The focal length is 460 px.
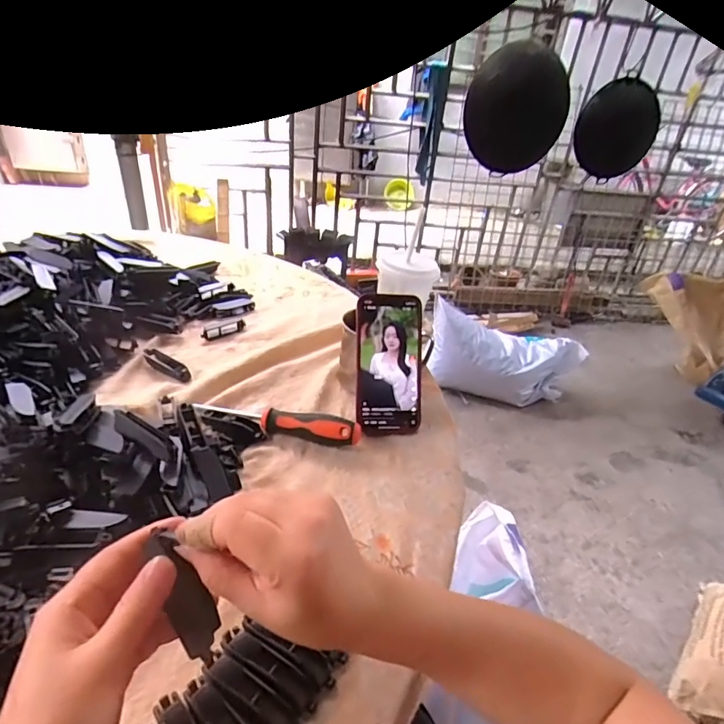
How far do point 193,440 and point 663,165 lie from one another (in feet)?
5.28

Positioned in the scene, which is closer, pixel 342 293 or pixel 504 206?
pixel 342 293

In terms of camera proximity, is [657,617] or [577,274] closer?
[657,617]

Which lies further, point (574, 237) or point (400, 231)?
point (400, 231)

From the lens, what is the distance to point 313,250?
76.60 inches

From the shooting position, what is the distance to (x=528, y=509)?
1.32m

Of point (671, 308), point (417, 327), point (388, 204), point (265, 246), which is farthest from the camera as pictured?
point (388, 204)

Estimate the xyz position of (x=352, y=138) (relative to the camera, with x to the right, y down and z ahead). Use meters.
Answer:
(-0.055, -1.256, 2.593)

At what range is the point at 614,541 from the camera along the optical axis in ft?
4.14

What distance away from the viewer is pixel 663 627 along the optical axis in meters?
1.11

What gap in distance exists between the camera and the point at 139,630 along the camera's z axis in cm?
23.0

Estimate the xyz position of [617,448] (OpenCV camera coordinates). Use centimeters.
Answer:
(81.6, 27.6, 147.3)

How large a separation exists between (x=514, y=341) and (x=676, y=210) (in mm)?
824

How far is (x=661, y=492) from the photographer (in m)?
1.36

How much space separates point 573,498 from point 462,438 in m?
0.36

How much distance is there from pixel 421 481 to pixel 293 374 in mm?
223

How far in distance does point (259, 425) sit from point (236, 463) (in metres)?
0.05

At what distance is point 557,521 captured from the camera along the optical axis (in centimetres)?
129.9

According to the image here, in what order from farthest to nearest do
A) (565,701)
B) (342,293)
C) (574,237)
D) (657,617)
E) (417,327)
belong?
(574,237)
(657,617)
(342,293)
(417,327)
(565,701)

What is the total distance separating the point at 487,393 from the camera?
5.287 ft

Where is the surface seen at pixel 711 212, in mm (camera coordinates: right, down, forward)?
(1140, -486, 1504)

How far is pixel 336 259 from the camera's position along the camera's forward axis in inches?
75.36

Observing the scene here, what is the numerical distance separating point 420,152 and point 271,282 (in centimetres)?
123.7
